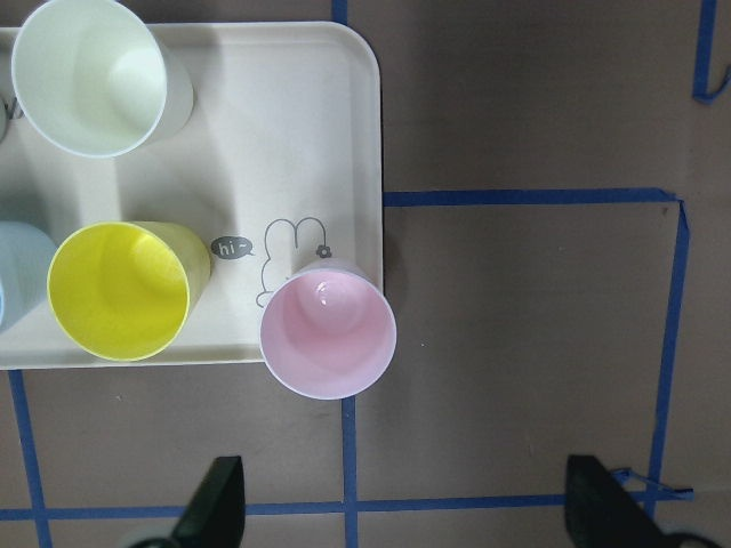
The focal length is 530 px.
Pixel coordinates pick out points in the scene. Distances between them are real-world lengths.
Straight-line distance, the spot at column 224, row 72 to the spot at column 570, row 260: 11 inches.
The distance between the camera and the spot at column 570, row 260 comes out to 15 inches.
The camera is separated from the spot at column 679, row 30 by 14 inches.
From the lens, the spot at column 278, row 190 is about 14 inches away.
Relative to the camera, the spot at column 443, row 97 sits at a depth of 14 inches.
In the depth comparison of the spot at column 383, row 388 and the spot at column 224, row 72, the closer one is the spot at column 224, row 72.
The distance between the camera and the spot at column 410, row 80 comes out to 14 inches.
